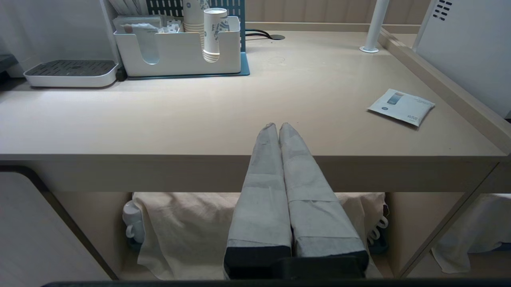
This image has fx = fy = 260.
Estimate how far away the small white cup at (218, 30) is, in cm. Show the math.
Real span ≈ 5.4 cm
Opposite edges: (204, 30), (228, 30)
Span in the image = 228 - 204 = 24 px
Depth = focal length · real span / span in the image = 260 · 5.4 / 24 = 58.5 cm
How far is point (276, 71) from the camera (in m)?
0.67
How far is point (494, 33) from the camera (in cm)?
49.9
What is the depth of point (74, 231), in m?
0.57
